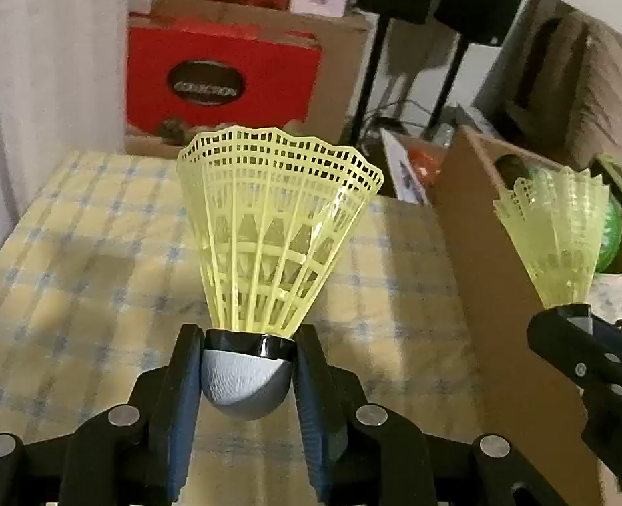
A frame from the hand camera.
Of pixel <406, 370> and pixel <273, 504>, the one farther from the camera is pixel <406, 370>.
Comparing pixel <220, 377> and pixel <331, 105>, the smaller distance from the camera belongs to pixel <220, 377>.
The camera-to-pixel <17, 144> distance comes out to 11 inches.
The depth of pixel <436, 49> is 39 inches.
